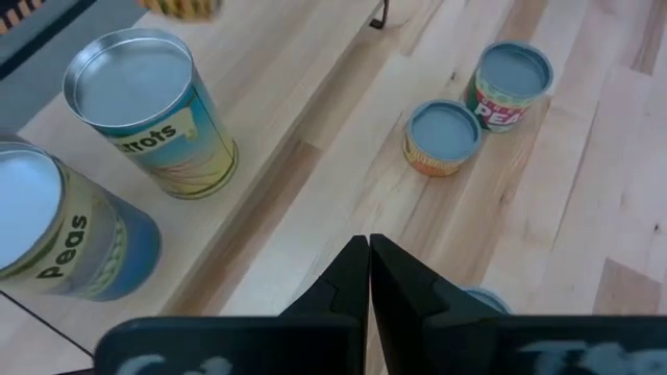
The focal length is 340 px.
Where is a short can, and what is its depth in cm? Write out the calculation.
Position in the image: (443, 130)
Edges: (411, 165), (467, 109)
Size in pixels = sqrt((467 - 411)^2 + (165 - 109)^2) = 79 px
Real size ≈ 7.2 cm
Distance = focal length * real size / size in pixels = 340 * 7.2 / 79 = 31.0 cm
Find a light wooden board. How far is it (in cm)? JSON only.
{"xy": [269, 50], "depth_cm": 31.6}
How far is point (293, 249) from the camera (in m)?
0.29
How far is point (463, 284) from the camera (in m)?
0.28
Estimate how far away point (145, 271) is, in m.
0.23
